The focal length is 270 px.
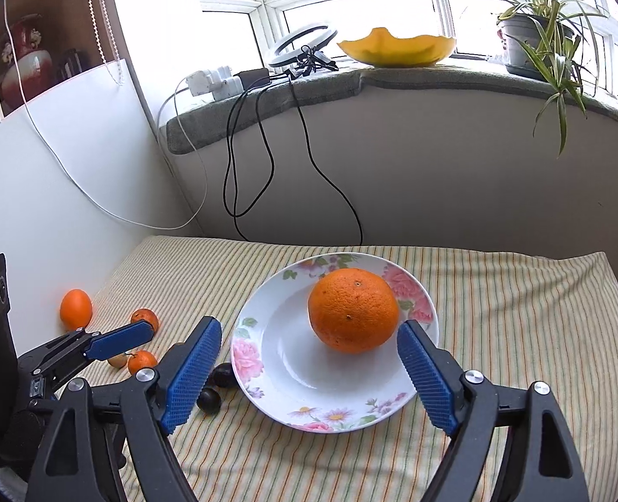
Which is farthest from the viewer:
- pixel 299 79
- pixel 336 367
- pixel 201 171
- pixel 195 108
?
pixel 201 171

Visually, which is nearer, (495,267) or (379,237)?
(495,267)

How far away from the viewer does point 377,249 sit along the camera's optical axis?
1.033 ft

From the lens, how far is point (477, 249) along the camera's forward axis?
423 mm

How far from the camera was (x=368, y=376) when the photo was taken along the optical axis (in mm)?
196

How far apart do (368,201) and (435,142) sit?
0.502 feet

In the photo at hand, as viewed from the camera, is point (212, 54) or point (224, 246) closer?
point (224, 246)

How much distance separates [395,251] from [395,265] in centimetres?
6.4

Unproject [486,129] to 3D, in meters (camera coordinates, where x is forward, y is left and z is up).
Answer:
(0.287, -0.252, 0.173)

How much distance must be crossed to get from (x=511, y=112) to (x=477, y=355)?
323 mm

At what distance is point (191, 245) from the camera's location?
420 mm

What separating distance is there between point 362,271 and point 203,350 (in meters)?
0.154

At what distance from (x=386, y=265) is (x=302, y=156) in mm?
252

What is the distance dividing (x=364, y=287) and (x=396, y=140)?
0.847 feet

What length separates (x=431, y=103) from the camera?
29.7cm

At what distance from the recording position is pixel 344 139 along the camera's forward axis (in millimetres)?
378

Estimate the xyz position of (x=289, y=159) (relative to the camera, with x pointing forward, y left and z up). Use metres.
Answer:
(0.428, 0.032, 0.153)

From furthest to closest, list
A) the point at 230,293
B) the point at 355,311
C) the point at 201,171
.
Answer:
1. the point at 201,171
2. the point at 230,293
3. the point at 355,311

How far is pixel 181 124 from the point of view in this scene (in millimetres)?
450

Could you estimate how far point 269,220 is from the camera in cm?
53.6

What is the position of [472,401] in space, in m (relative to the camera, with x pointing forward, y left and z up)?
(0.057, -0.048, -0.044)

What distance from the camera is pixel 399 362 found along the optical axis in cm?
19.1

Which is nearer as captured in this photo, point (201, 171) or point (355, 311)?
point (355, 311)
